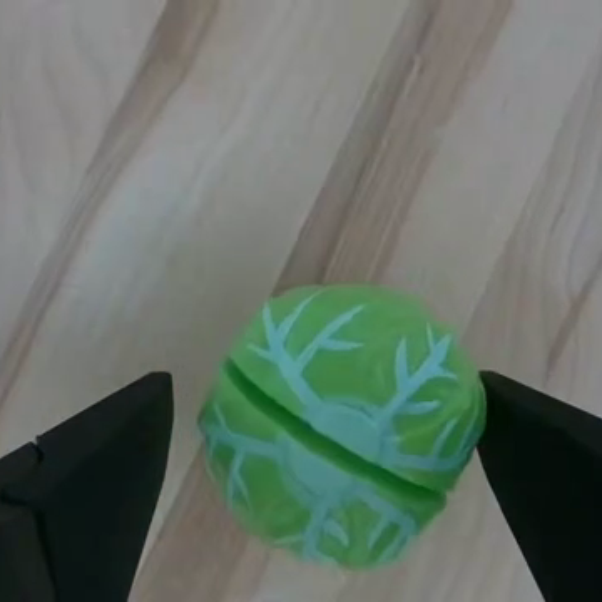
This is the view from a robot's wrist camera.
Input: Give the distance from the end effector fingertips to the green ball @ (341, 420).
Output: 0.022 metres.
